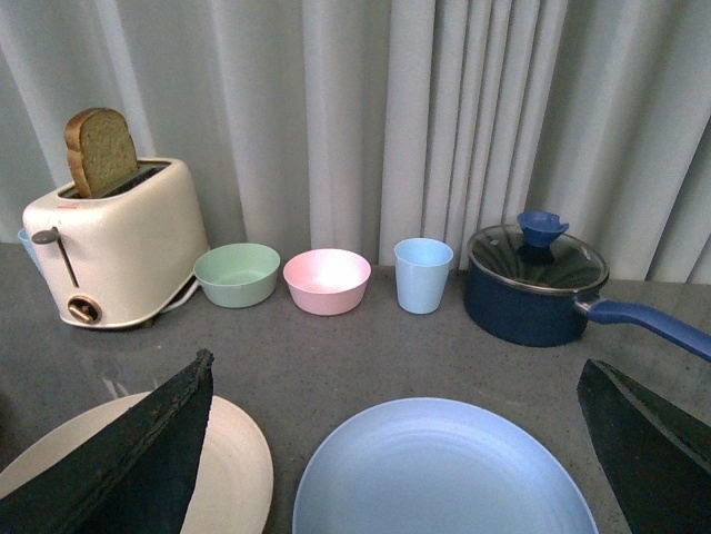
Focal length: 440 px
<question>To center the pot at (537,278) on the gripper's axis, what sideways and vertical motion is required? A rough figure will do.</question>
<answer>Right 8 in, then down 7 in</answer>
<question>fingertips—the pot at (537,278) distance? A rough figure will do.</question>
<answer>18 in</answer>
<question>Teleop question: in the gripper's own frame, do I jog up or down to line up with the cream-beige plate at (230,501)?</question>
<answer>Down</answer>
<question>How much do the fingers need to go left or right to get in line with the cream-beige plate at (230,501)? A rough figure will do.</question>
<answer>Left 4 in</answer>
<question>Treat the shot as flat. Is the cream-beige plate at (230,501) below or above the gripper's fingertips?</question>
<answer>Below</answer>
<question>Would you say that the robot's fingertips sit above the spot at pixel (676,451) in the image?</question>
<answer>Yes</answer>
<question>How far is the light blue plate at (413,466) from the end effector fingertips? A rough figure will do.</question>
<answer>13 in</answer>
